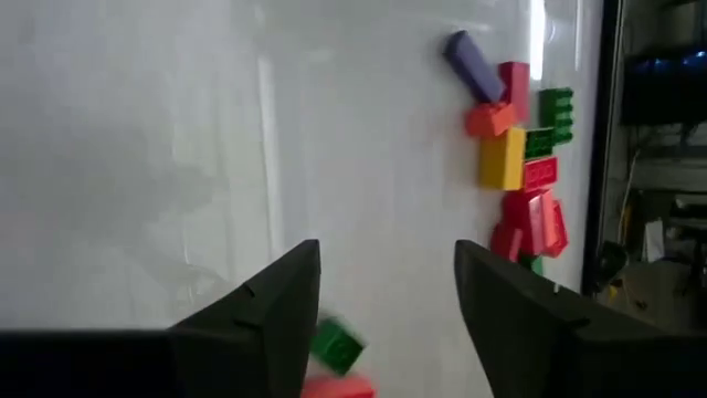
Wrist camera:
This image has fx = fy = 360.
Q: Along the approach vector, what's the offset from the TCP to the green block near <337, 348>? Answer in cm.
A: 11.3
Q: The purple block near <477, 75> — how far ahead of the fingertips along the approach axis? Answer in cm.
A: 25.1
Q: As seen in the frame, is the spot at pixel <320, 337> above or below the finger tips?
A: Below.
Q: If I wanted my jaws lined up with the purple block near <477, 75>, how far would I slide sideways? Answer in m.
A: right by 0.103
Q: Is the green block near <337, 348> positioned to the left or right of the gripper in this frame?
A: left
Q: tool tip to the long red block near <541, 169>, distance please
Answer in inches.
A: 13.5
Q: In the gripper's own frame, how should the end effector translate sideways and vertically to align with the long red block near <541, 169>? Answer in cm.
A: right by 19.3 and down by 5.2
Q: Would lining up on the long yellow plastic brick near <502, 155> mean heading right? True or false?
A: True.
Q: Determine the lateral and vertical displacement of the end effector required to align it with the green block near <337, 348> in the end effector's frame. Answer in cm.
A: left by 2.3 and down by 14.1
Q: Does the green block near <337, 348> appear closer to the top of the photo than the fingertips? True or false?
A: False.
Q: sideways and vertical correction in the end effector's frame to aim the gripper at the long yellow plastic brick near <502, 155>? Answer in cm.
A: right by 13.1 and down by 2.7
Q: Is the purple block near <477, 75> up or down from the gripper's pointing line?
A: up
